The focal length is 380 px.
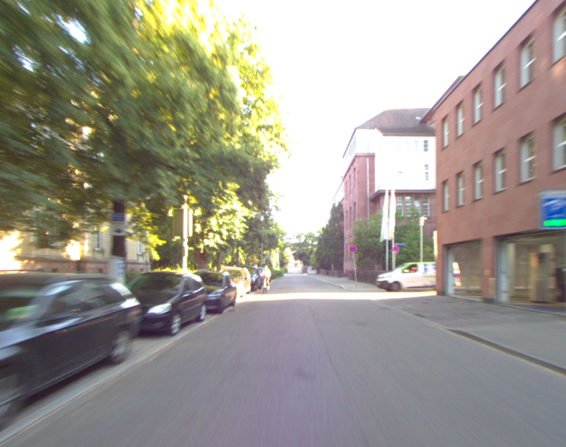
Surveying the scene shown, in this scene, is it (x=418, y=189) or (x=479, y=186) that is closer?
(x=479, y=186)

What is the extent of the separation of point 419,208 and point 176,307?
40.1 meters

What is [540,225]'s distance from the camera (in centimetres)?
922

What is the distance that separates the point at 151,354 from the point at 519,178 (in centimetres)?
1199

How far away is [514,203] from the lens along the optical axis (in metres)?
12.2

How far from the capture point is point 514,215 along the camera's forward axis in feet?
39.9

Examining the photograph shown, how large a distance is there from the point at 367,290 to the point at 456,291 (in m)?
8.77

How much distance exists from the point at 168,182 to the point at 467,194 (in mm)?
11692

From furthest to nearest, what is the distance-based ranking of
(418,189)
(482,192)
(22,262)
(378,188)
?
(378,188) → (418,189) → (22,262) → (482,192)

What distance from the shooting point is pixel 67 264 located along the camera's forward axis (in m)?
31.8

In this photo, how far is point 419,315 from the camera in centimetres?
1265

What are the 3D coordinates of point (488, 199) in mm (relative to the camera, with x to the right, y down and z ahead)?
(7622, -833, 13851)

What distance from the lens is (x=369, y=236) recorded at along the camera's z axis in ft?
115

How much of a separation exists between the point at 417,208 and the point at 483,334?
109 ft

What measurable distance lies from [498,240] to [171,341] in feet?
38.2

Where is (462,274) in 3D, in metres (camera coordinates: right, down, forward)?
(8.91, 2.59, 18.13)

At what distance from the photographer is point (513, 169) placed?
12510 mm

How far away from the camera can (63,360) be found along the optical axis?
4469 mm

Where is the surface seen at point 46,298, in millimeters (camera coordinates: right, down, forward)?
(-2902, 941, 4649)

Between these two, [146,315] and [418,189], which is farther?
[418,189]

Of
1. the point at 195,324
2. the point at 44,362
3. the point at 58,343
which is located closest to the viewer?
the point at 44,362

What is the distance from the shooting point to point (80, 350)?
4.80 metres
